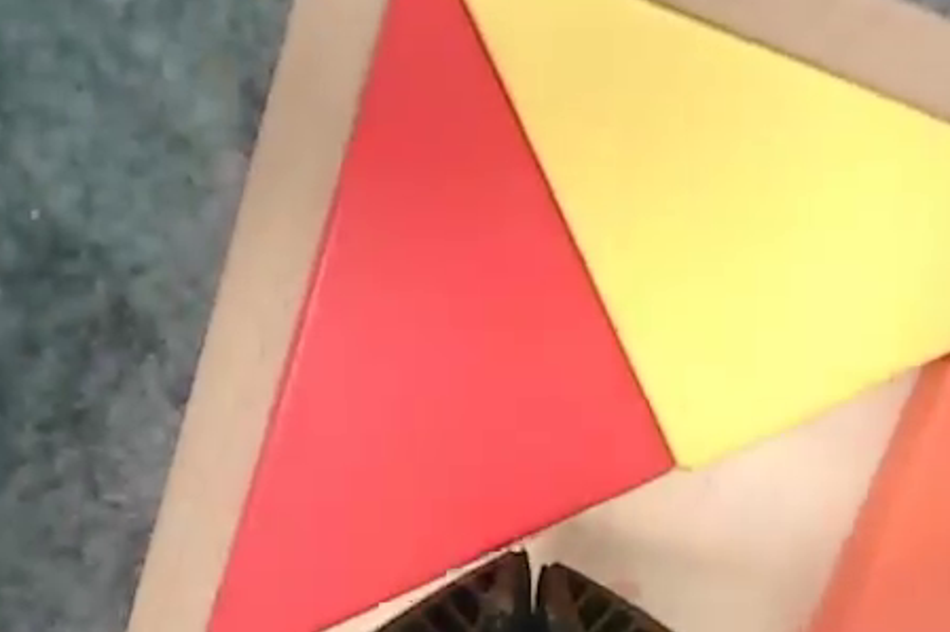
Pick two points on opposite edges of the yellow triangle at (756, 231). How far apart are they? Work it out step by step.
True span ≈ 4.7 cm
Edges: (670, 445), (821, 73)
Apparent span = √((821 - 670)² + (445 - 73)²) = 401 px
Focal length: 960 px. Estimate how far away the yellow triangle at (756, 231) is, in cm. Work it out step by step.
Distance = focal length × true span / apparent span = 960 × 4.7 / 401 = 11.3 cm
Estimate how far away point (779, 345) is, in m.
0.118
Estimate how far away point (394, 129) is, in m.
0.111
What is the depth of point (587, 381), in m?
0.118
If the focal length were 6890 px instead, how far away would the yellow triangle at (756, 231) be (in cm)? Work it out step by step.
Distance = focal length × true span / apparent span = 6890 × 4.7 / 401 = 80.8 cm
